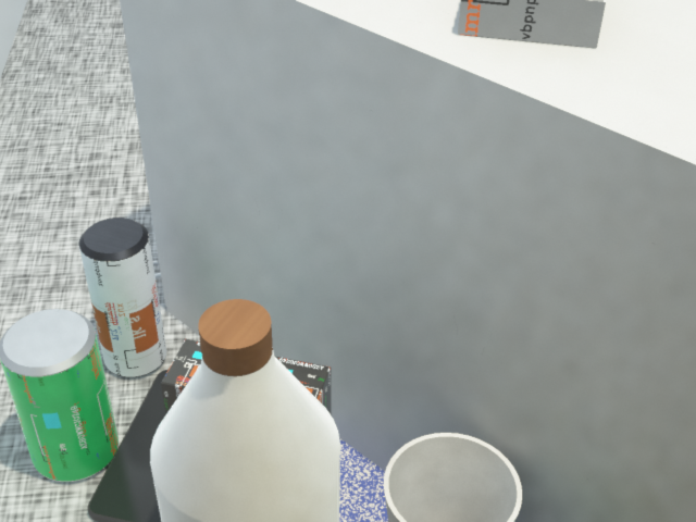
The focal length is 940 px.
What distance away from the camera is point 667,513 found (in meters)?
0.522

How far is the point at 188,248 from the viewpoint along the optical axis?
0.765 meters

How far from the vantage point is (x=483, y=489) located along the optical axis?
615mm

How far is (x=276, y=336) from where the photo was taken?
732mm

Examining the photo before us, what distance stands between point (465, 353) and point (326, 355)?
0.145 meters

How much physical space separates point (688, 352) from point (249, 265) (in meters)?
0.350

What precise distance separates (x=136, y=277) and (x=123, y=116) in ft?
1.461

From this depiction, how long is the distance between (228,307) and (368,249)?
0.706ft

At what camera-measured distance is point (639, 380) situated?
0.490m

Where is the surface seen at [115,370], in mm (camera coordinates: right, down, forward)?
(-193, 91, 779)

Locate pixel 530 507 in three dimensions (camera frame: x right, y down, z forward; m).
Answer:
(0.117, 0.159, 0.607)

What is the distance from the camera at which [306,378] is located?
543mm

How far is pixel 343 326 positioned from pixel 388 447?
4.05 inches

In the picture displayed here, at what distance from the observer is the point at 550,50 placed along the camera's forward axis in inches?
19.27

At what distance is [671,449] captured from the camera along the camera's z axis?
0.497 metres

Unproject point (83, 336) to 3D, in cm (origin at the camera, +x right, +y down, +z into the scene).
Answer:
(-18.4, 5.2, 64.9)

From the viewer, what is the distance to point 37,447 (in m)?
0.678

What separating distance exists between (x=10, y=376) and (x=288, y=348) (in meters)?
0.206
